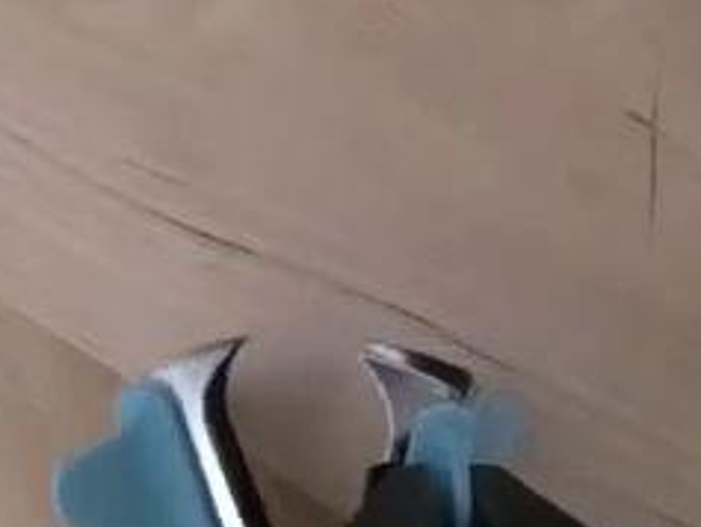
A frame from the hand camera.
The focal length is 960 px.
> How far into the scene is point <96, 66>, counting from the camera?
Roughly 15.8cm from the viewpoint.
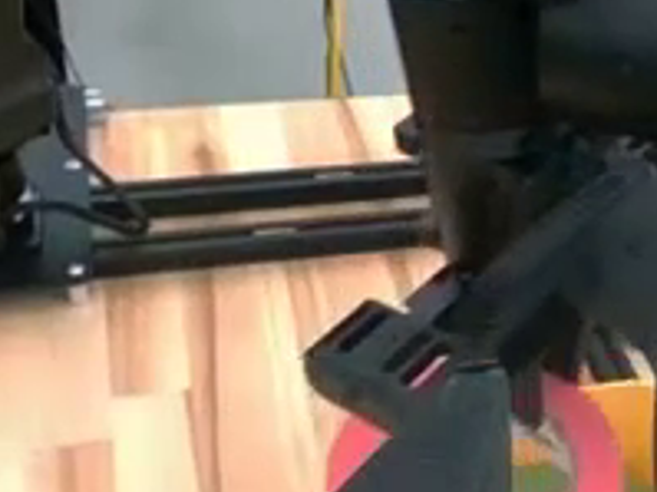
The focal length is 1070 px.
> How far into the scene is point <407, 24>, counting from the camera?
Roughly 33.7cm from the viewpoint.
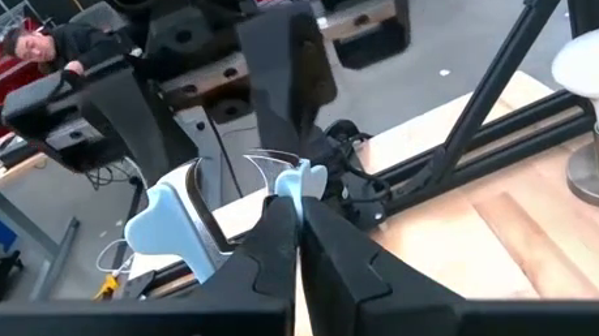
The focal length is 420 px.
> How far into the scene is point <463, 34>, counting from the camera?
Roughly 259.7cm from the viewpoint.
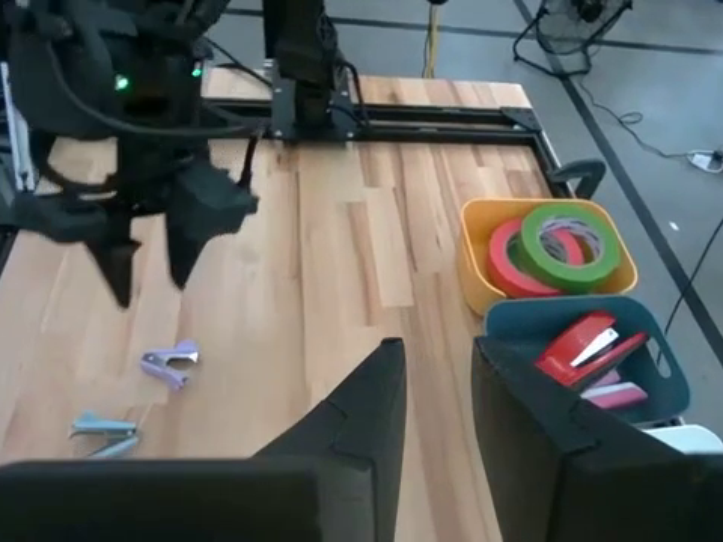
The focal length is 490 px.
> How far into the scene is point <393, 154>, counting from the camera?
Roughly 76.7cm from the viewpoint.
